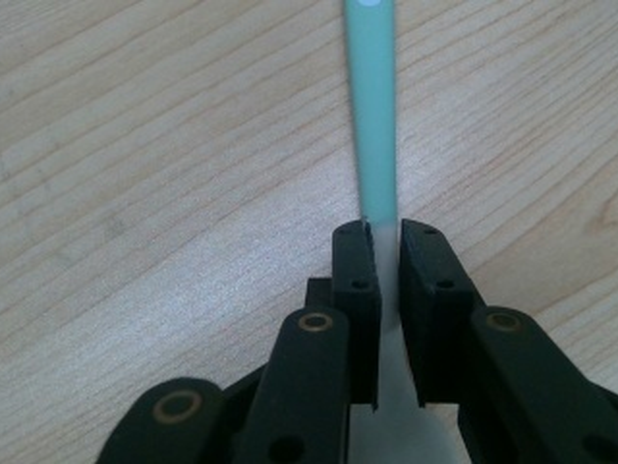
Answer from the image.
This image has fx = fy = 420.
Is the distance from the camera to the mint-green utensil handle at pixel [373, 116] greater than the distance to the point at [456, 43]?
No

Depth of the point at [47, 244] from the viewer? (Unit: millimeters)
121mm

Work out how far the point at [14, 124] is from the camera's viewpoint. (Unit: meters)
0.129m

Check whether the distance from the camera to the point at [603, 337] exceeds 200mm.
No

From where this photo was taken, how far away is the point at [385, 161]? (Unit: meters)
0.108m

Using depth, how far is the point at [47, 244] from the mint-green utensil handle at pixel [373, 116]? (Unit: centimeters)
9.6cm

